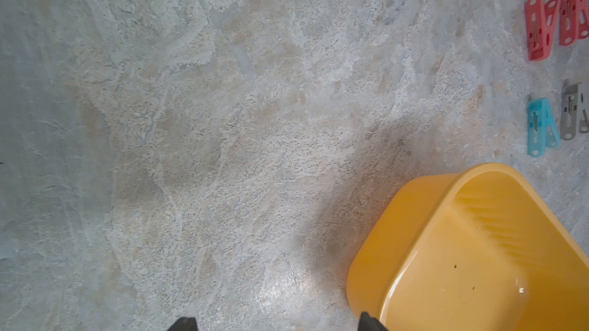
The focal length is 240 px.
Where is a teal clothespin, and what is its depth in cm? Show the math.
Position in the image: (543, 132)
Opposite edges: (533, 100), (545, 150)
Apparent size = √((545 - 533)² + (150 - 100)²) = 51 px
True size ≈ 5.1 cm
Depth = focal length · true size / apparent size = 240 · 5.1 / 51 = 24.0 cm
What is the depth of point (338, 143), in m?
0.202
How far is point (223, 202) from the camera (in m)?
0.184
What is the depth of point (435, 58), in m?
0.219
